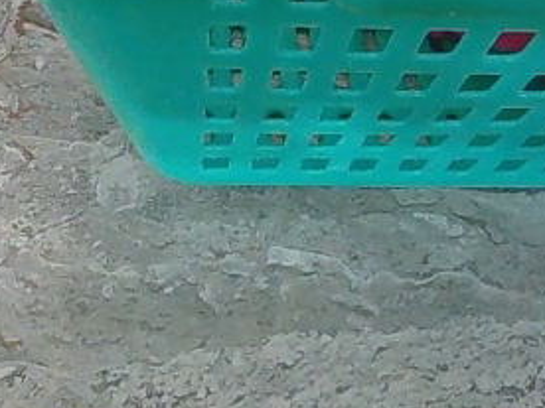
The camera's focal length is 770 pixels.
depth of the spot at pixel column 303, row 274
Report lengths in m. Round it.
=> around 0.18 m
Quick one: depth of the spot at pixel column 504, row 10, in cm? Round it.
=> around 8 cm
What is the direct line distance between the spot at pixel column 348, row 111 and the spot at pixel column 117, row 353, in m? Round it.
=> around 0.07 m
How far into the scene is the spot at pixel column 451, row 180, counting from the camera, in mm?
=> around 178 mm
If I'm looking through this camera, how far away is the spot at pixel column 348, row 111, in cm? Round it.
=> around 14 cm
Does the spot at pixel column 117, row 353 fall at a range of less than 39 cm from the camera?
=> yes
